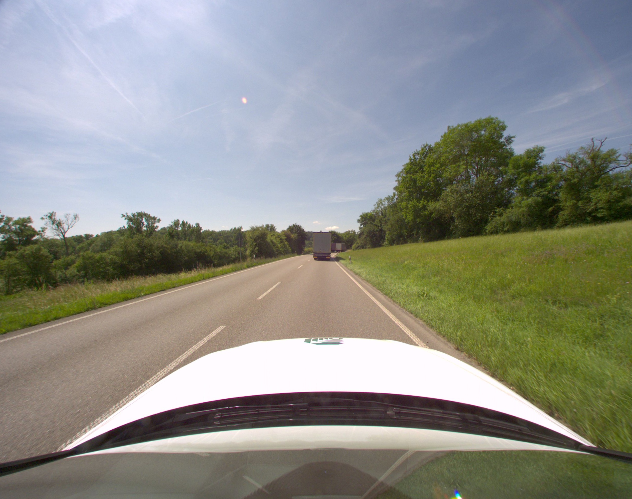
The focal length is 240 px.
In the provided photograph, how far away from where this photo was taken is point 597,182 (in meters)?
19.5

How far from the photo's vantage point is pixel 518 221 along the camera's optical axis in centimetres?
2669

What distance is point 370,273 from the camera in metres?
13.1

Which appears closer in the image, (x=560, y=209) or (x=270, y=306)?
(x=270, y=306)

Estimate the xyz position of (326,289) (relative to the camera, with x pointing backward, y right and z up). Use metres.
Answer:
(-9.05, 0.21, -1.57)

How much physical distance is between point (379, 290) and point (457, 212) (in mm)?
28901

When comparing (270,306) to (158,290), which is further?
(158,290)

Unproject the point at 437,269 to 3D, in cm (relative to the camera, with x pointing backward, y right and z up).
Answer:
(-1120, 556, -102)

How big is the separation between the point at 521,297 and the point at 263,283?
9.07 meters

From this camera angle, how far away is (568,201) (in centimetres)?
2126

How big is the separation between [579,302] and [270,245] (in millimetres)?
36392

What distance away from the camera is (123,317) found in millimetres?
5453

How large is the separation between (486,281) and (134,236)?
50937 mm

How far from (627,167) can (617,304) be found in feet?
83.4

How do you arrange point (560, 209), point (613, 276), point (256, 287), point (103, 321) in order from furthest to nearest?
point (560, 209) > point (256, 287) > point (613, 276) > point (103, 321)

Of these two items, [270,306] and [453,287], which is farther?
[453,287]

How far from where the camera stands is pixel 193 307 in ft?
20.8

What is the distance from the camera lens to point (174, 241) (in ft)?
154

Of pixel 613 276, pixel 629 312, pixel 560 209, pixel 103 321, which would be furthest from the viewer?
pixel 560 209

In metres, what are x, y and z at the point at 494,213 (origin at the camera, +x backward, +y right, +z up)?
(-28.76, 21.12, 4.18)

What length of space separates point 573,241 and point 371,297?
355 inches

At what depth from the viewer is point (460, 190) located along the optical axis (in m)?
32.3

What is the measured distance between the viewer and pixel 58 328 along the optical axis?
475 centimetres
